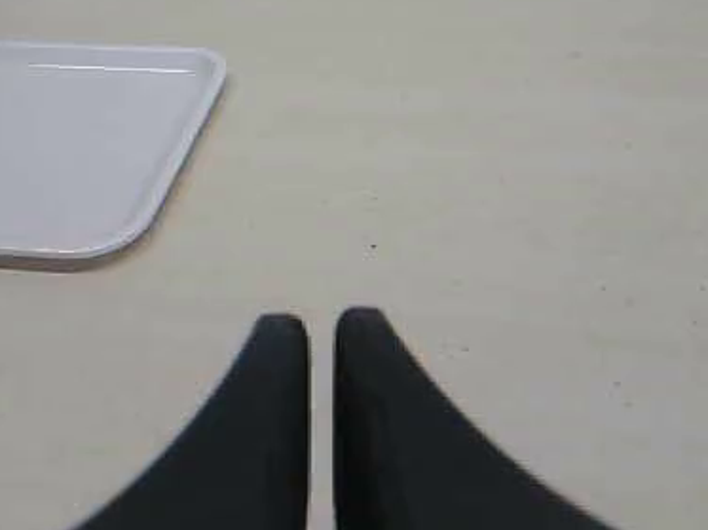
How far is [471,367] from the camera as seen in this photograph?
366 millimetres

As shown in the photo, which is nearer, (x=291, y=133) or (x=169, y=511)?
(x=169, y=511)

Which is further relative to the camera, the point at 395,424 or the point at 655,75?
the point at 655,75

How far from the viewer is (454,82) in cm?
52.7

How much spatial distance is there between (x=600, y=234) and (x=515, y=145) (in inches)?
3.01

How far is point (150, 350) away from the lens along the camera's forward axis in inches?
14.88

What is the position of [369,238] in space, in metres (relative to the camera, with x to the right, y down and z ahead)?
(0.007, -0.012, 0.426)

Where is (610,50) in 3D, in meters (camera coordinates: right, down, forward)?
(0.149, -0.125, 0.550)

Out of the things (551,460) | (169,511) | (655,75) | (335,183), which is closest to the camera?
(169,511)

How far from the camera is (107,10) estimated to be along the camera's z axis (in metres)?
0.619

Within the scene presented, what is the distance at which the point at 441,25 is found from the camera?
58.3 cm

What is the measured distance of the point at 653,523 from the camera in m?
0.317

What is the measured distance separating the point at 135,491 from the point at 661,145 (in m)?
0.439

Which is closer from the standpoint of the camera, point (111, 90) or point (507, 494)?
point (507, 494)

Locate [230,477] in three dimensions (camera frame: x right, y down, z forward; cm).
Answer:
(-1.0, 1.7, 7.9)

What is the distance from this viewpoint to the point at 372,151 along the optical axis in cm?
47.9

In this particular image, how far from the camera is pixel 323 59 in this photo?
55.4cm

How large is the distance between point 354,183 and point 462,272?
81 millimetres

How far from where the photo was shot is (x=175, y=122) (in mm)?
504

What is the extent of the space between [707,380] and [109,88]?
1.163 feet

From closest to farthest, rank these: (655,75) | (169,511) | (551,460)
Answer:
(169,511) → (551,460) → (655,75)

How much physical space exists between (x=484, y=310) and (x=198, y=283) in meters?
0.122

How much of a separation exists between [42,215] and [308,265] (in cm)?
13.6
